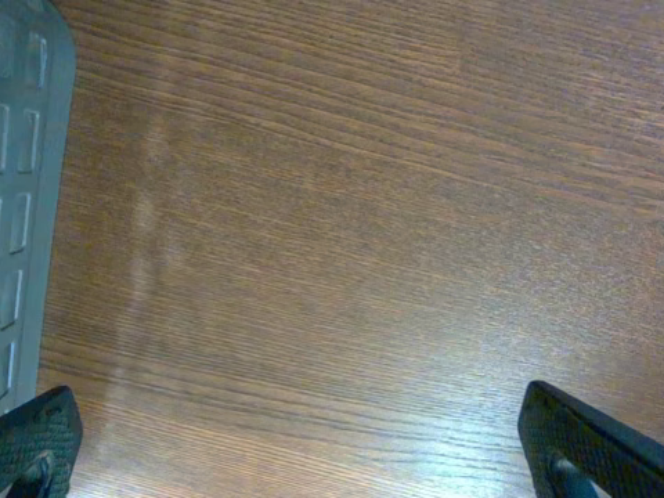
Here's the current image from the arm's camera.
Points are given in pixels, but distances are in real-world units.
How far are the point at <428, 450> and the point at <76, 252> from each other? 23.2 cm.
Measure the point at <598, 94> to the point at <441, 403>, straight line. 18.2 cm.
Which is the more distant of the point at <42, 162> and the point at <428, 450>? The point at <428, 450>.
